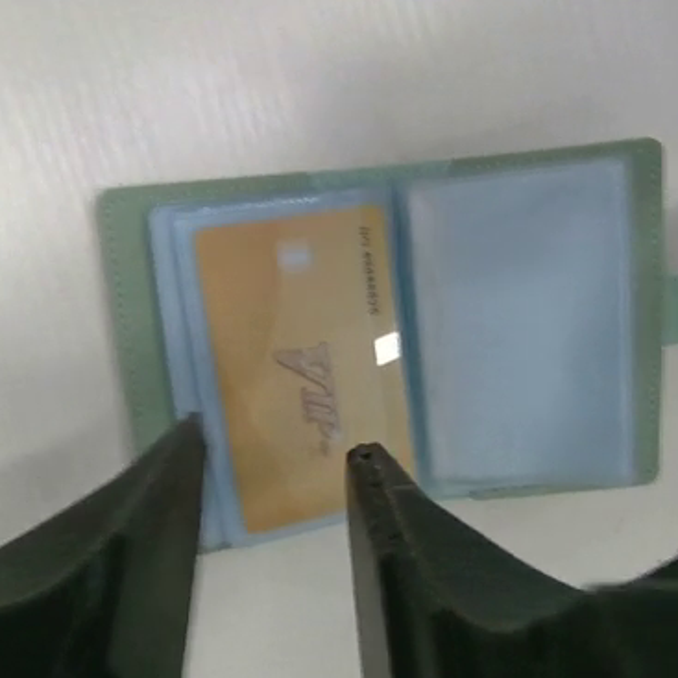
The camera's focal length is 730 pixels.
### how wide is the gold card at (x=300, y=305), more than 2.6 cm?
yes

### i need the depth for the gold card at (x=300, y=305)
around 202 mm

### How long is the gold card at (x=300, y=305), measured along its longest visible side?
around 86 mm

